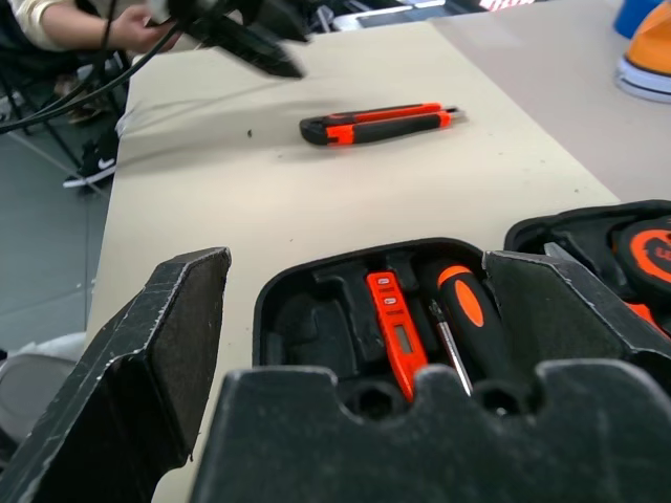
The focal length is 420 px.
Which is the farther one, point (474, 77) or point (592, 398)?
point (474, 77)

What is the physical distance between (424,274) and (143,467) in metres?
0.21

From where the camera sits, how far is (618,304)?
0.07m

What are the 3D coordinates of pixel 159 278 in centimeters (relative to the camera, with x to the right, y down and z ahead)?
(-3.1, 0.5, 7.4)

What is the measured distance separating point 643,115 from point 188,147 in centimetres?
42.1

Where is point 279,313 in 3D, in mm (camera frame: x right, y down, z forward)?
(-30, 37, 238)

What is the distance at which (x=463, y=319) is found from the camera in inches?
8.73

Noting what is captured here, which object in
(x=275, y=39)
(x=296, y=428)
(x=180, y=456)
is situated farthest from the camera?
(x=275, y=39)

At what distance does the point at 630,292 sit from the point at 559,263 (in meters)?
0.20

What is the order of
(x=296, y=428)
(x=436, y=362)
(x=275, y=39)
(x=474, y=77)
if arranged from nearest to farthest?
(x=296, y=428) < (x=436, y=362) < (x=275, y=39) < (x=474, y=77)

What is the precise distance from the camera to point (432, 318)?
229 mm

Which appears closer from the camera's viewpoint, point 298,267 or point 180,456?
point 180,456

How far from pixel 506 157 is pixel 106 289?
1.057 ft

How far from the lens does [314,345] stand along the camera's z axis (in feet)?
0.77

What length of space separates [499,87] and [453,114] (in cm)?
7.7

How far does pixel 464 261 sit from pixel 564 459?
0.21 meters

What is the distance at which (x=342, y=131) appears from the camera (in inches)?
14.01

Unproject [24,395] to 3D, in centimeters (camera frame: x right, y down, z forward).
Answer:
(-25.1, 12.0, 33.4)

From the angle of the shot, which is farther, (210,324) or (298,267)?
(298,267)

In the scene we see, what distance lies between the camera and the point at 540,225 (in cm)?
26.3

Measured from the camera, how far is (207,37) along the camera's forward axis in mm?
339

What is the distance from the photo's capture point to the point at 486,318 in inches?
8.63

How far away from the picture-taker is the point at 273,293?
0.23m
